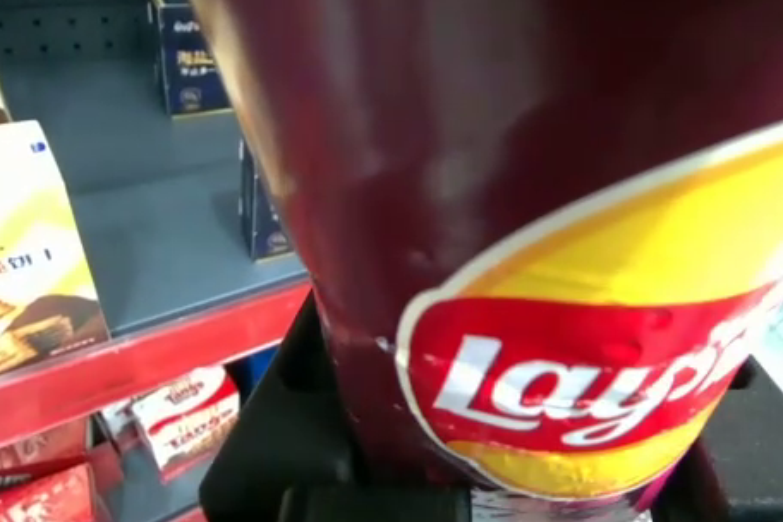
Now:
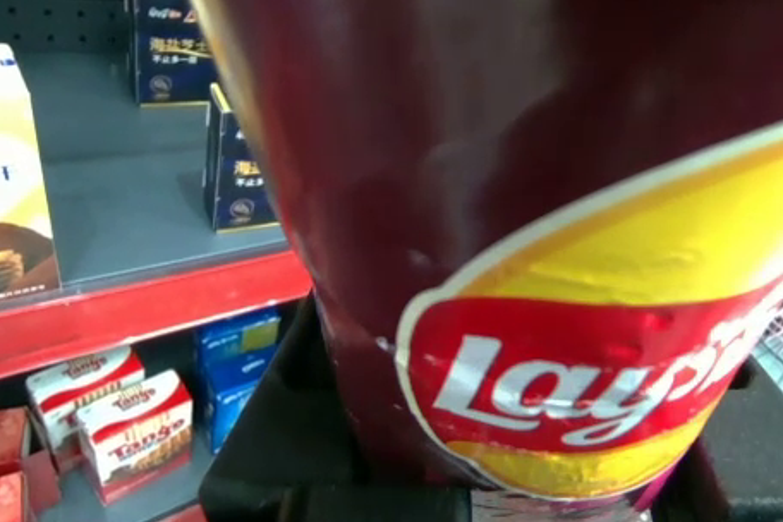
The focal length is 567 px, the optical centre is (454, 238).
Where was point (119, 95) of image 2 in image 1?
[149, 105]
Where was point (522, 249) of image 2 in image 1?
moved
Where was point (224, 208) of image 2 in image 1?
[261, 240]
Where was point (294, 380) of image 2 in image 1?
on the gripper
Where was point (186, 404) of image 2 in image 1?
[233, 396]
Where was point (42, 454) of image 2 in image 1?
[104, 445]
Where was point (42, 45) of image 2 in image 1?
[69, 53]
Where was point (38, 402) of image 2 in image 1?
hidden
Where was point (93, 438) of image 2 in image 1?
[149, 432]
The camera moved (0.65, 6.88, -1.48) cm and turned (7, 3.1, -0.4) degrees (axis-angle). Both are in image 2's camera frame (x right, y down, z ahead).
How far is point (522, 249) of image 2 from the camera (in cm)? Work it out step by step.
Match in image 1: it moved, so can't triangulate
Estimated depth ~ 4.5 cm
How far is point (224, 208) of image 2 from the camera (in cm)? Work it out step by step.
Match in image 1: (261, 240)
Lens distortion: small
Without the rotation = (261, 240) rotated by (-7, -3.1, 0.4) degrees = (224, 309)
Disparity in y = 309 - 208 = 101 px
Pixels from centre = 309 - 238 = 71 px
Depth = (focal length * move down - pixels from centre * move ahead) / disparity = (567 * 6.88 - 71 * (-1.48)) / 101 = (3900.96 - (-105.08)) / 101 = 4006.04 / 101 = 39.7 cm
